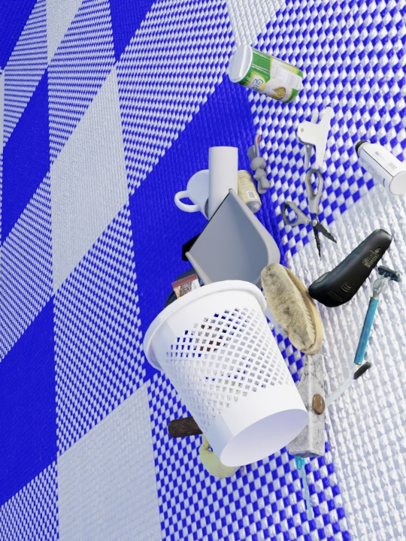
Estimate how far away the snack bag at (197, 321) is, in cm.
125.9
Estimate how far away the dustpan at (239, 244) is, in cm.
117.6
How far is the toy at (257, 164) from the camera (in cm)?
126.0
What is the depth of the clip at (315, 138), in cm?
113.8
